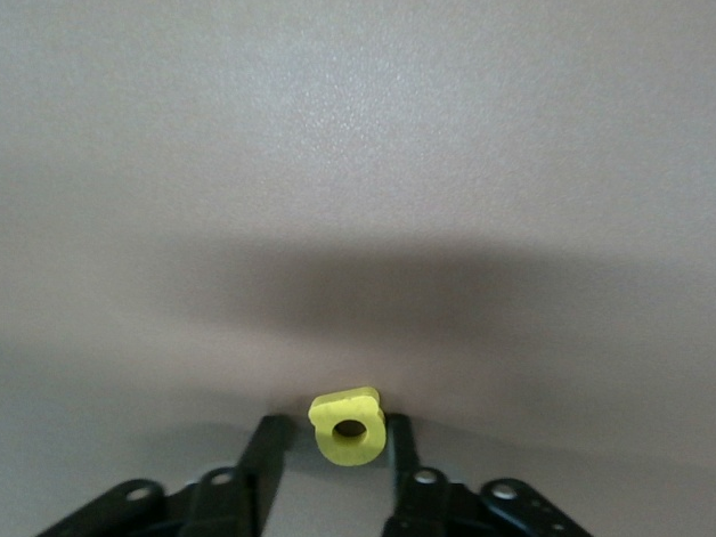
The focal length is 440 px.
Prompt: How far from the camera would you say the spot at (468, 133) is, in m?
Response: The camera is 0.136 m from the spot at (468, 133).

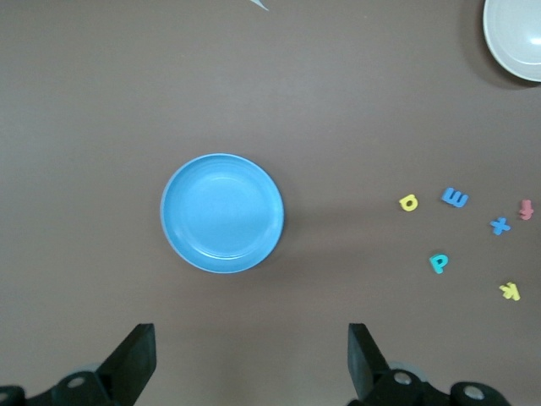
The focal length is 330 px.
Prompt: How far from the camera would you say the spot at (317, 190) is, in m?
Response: The camera is 0.543 m from the spot at (317, 190).

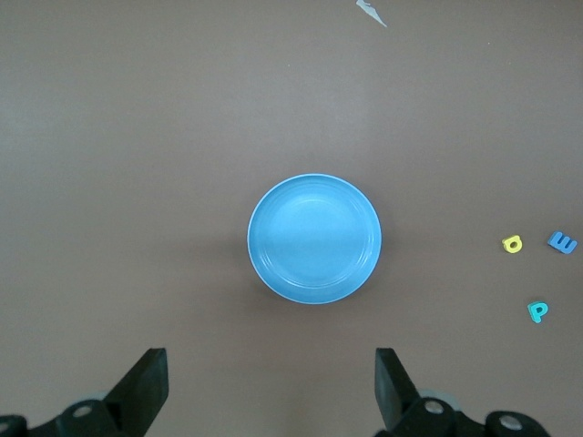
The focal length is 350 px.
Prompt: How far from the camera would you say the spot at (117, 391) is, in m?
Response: The camera is 0.114 m from the spot at (117, 391).

